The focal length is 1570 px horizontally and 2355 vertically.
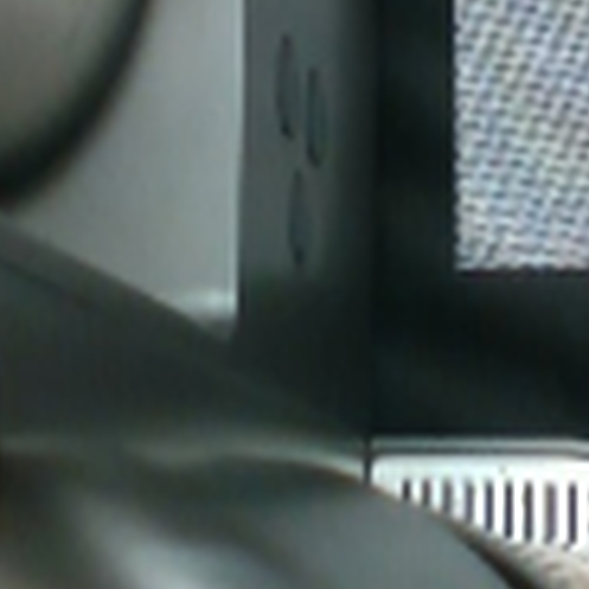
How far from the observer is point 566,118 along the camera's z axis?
0.455 meters

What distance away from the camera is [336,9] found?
418mm

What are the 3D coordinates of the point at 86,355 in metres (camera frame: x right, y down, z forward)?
(-0.035, 0.007, 0.262)

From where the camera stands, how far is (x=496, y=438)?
0.432m

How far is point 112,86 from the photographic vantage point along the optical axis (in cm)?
34.7

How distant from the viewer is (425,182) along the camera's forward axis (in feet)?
1.521

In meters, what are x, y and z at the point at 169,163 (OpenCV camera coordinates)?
(-0.027, -0.019, 0.341)

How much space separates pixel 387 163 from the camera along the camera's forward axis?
467mm

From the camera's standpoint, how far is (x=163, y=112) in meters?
0.343

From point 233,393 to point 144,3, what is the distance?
6.2cm

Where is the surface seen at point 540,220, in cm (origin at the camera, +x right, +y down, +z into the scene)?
(7.1, -1.4, 45.3)

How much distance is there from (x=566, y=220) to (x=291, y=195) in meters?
0.110

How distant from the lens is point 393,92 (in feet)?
1.541

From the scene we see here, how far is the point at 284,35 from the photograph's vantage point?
37.0 centimetres
